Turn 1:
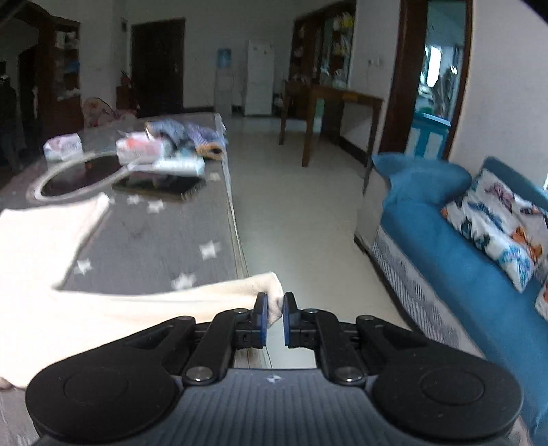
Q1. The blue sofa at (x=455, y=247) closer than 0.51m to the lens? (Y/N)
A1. N

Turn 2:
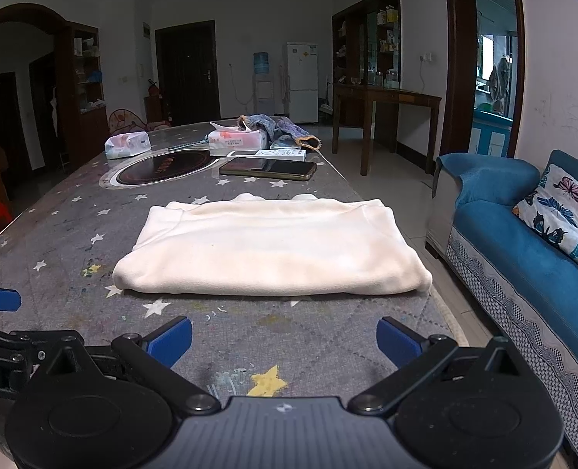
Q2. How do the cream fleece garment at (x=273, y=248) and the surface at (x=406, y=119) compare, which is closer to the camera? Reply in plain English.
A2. In the depth comparison of the cream fleece garment at (x=273, y=248) and the surface at (x=406, y=119), the closer one is the cream fleece garment at (x=273, y=248).

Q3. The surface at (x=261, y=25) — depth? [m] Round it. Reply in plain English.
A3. In this image, the depth of the surface at (x=261, y=25) is roughly 3.9m.

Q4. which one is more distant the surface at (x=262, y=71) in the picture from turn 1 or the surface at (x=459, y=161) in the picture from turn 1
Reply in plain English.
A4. Seen from the camera, of the surface at (x=262, y=71) in the picture from turn 1 and the surface at (x=459, y=161) in the picture from turn 1 the further one is the surface at (x=262, y=71) in the picture from turn 1.

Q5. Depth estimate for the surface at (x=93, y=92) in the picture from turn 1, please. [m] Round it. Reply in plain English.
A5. Looking through the camera, the surface at (x=93, y=92) in the picture from turn 1 is about 2.8m away.

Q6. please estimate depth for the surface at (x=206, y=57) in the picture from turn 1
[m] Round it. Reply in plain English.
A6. The depth of the surface at (x=206, y=57) in the picture from turn 1 is 3.7m.

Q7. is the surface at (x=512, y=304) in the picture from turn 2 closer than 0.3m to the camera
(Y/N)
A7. N

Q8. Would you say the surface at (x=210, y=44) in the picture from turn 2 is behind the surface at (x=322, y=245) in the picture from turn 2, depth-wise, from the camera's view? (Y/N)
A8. Y

